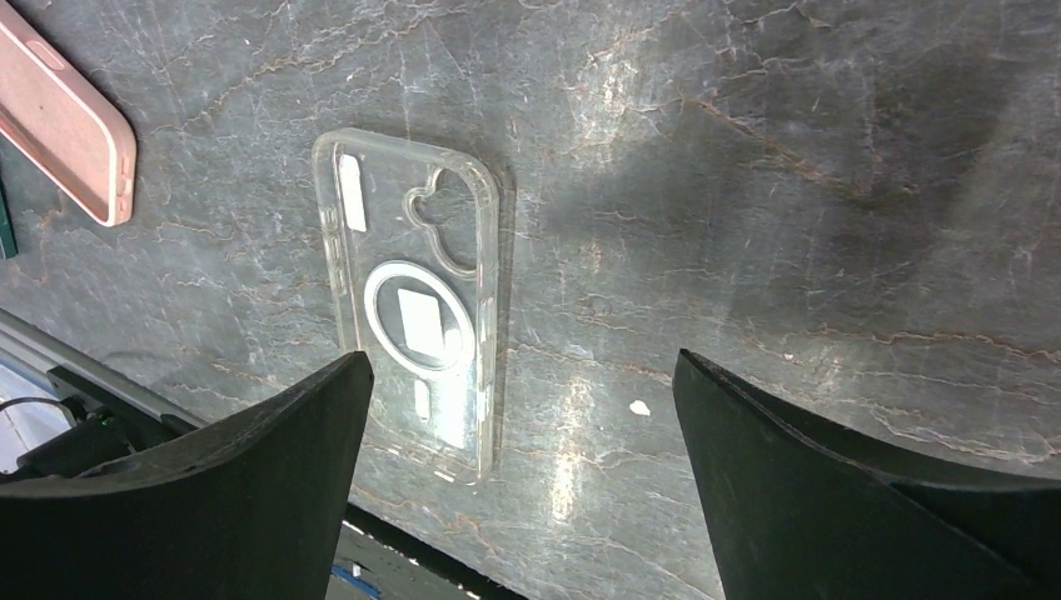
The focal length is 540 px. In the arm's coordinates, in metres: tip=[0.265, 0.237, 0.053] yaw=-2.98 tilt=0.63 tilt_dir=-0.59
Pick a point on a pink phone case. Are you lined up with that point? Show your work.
Pink phone case: at (64, 125)
Spot straight below the gripper: (582, 301)
Error right in the image ≈ -0.295 m
Error up in the image ≈ 0.041 m
Image right, in the arm's axes = (cos(yaw), sin(yaw)) = (cos(-2.98), sin(-2.98)) = (-0.987, -0.161)
Image up, in the arm's axes = (-sin(yaw), cos(yaw)) = (0.161, -0.987)
Move = error right · image right + error up · image up = -0.295 · (-0.987, -0.161) + 0.041 · (0.161, -0.987) = (0.298, 0.007) m
Goal = tip + move = (0.265, 0.237) + (0.298, 0.007) = (0.563, 0.244) m
Length of the move = √(0.298² + 0.007²) = 0.298 m
Lined up (within 0.02 m)? 0.298 ≥ 0.02, so no
